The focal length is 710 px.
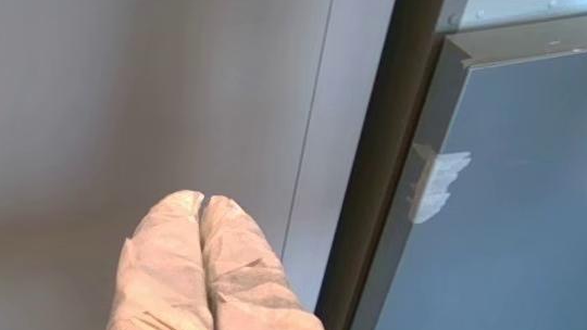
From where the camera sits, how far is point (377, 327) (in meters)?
0.94

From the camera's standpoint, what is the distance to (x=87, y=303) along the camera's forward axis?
31.62 inches

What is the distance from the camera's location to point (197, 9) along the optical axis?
2.068 ft

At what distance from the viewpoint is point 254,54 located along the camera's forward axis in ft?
2.26

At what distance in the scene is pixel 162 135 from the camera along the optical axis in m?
0.70

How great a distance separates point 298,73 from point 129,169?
0.625 feet

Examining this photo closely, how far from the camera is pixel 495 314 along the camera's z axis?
1.05 meters

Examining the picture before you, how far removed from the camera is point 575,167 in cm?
88.4

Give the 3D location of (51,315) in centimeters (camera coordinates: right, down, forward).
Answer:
(-28.5, 17.5, 79.2)

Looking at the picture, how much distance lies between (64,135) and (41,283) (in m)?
0.20

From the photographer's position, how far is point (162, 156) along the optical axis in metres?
0.71

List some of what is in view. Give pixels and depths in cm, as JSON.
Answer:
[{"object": "cabinet door", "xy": [50, 75], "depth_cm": 60.0}]

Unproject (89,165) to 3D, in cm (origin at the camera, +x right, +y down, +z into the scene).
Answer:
(-20.1, -0.2, 67.9)

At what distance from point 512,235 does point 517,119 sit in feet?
0.64

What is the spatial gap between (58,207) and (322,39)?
0.31 metres
